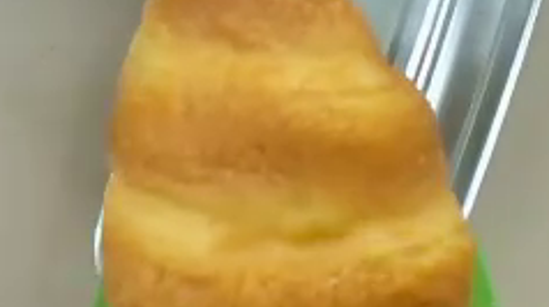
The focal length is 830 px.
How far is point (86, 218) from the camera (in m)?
0.316
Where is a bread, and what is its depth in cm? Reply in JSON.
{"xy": [289, 245], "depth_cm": 10.1}
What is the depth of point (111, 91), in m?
0.308
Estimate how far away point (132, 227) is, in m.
0.106
